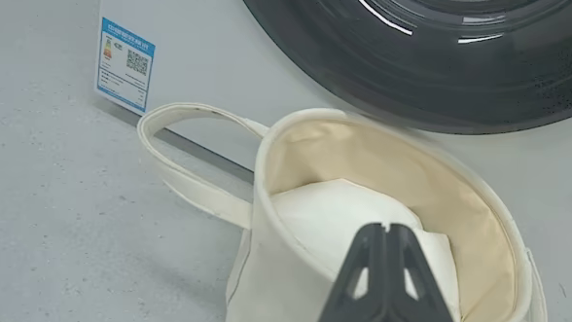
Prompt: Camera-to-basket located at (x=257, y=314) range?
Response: 46.1 centimeters

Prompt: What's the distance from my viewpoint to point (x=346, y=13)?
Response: 47.1 centimeters

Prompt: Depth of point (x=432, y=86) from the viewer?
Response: 47.4 centimeters

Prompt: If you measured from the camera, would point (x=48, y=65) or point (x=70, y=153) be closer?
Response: Point (x=70, y=153)

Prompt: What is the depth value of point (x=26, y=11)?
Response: 85.7 centimeters

